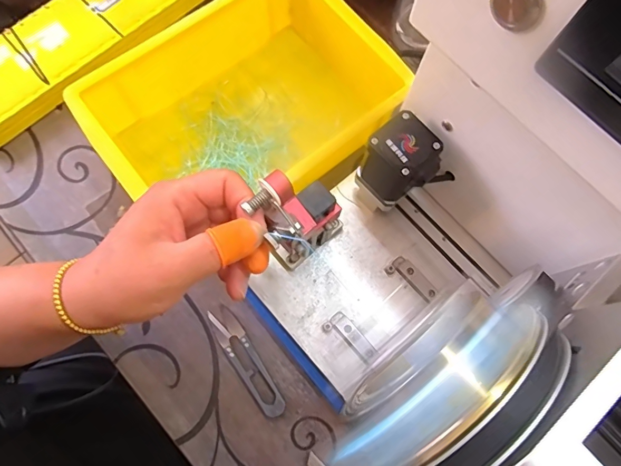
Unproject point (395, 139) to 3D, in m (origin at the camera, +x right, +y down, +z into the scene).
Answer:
(0.060, -0.066, 0.294)

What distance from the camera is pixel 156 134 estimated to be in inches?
16.25

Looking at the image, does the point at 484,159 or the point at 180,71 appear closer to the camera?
the point at 484,159

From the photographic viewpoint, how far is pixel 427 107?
0.299 m

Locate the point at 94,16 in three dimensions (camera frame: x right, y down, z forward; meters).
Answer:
(-0.217, -0.218, 0.419)

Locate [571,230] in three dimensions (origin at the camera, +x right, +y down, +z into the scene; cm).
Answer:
(17.0, -0.2, 27.1)

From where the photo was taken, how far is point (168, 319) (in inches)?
14.32

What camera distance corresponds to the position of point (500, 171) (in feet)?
0.967

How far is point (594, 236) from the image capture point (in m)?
0.262

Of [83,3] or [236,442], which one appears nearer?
[236,442]

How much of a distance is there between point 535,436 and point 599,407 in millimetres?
27

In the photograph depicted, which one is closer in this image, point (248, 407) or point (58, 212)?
point (248, 407)

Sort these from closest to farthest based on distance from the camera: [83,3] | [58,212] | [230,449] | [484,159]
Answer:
[484,159] → [230,449] → [58,212] → [83,3]

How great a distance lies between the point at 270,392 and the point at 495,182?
0.792 feet

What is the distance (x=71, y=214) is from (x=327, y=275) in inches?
9.53

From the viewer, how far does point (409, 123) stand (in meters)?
0.300

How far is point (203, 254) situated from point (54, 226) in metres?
0.237

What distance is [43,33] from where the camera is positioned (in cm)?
41.5

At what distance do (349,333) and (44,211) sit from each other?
30.0 cm

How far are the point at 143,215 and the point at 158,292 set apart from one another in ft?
0.147

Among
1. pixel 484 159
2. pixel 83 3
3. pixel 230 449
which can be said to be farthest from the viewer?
pixel 83 3

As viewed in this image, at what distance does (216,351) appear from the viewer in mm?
357

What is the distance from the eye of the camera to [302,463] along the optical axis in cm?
33.4
